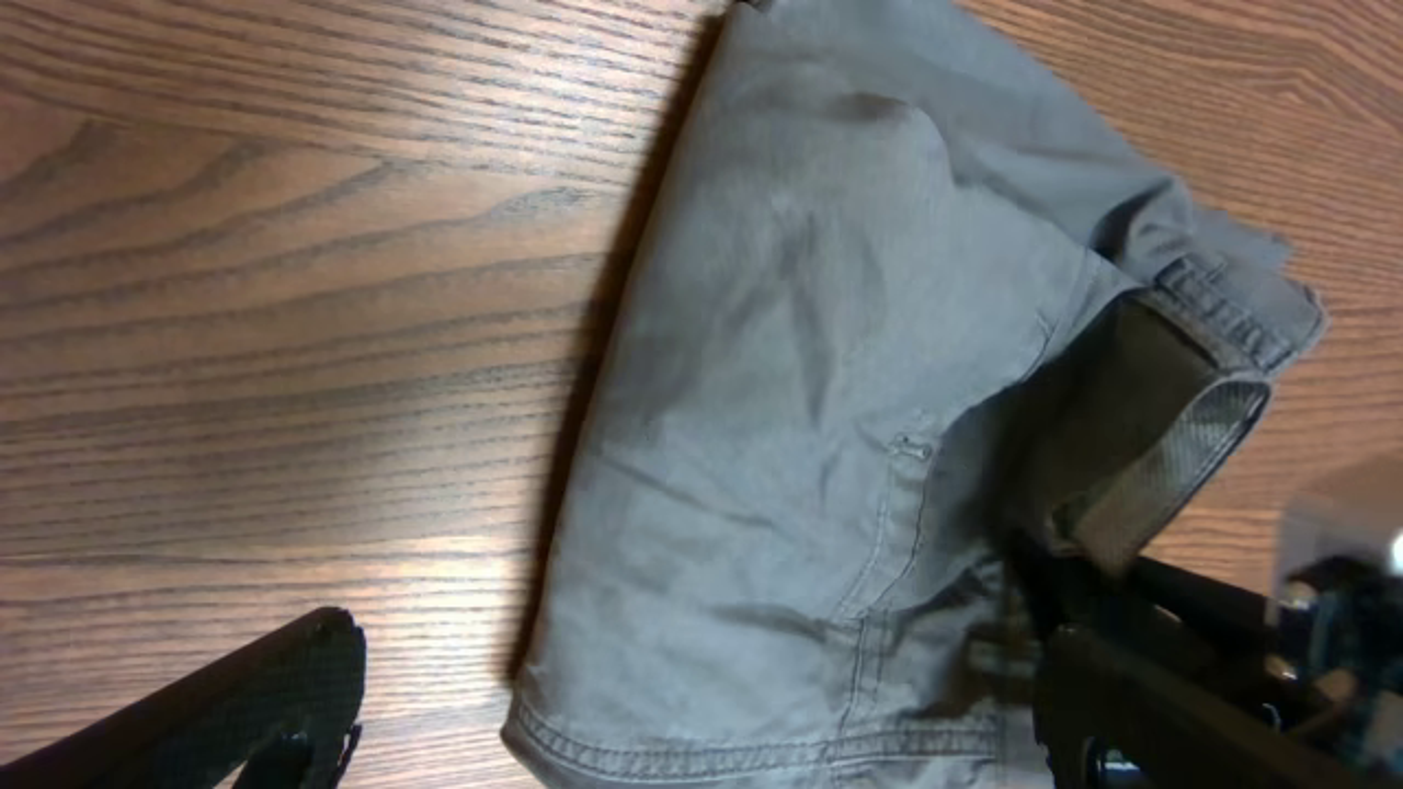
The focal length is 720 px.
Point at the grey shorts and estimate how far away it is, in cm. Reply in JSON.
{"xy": [956, 340], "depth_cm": 23.8}
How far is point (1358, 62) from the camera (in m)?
0.307
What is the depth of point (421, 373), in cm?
21.7
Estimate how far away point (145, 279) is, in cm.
18.4
